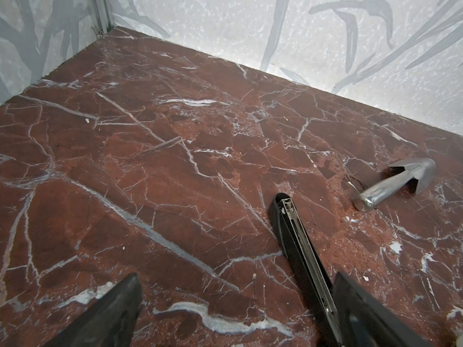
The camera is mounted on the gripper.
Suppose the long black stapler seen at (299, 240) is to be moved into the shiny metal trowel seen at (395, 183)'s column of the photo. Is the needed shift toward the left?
No.

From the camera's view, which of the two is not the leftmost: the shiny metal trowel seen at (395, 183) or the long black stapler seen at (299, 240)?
The shiny metal trowel.

